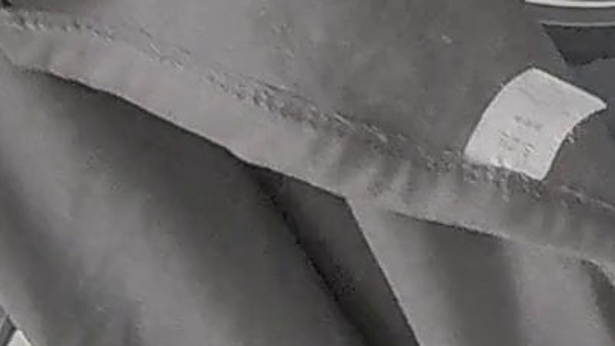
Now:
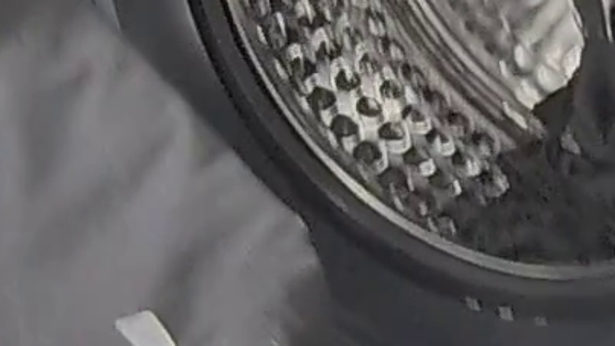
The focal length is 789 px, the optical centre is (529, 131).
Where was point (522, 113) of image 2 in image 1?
out of view
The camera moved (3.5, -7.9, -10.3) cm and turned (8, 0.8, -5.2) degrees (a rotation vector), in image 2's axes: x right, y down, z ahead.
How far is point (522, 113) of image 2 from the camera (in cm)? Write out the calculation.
Match in image 1: out of view, so can't triangulate
Estimated depth ≈ 58.2 cm
